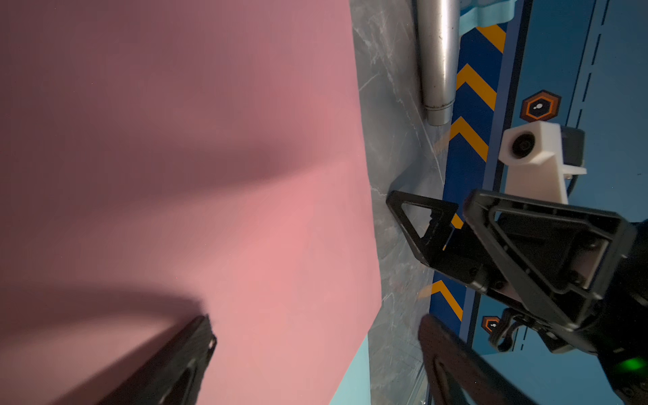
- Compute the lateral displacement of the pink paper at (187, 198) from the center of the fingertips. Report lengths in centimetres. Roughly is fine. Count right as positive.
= -5
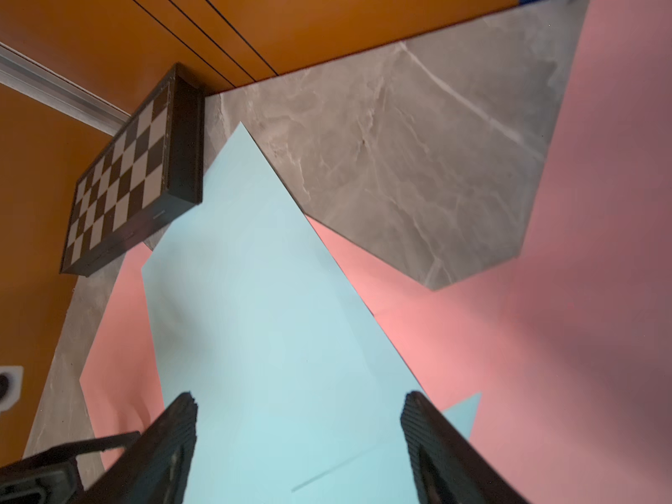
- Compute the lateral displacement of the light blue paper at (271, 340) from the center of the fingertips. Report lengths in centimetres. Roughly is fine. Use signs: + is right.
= -2
